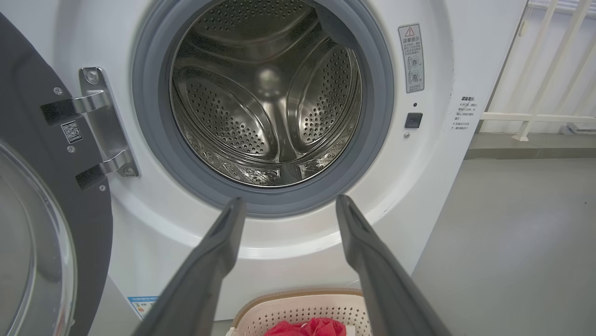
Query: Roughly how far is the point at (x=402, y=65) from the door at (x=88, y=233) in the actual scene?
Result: about 0.417 meters
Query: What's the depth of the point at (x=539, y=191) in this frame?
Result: about 1.212 meters
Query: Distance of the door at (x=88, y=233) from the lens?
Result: about 0.236 meters
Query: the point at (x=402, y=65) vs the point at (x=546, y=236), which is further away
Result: the point at (x=546, y=236)
